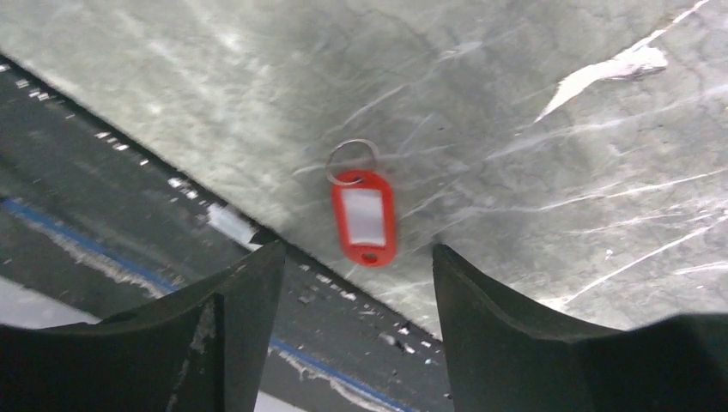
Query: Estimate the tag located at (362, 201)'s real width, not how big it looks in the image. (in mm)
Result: Around 22 mm, I'd say.
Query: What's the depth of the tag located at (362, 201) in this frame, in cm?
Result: I'd estimate 13.8 cm.
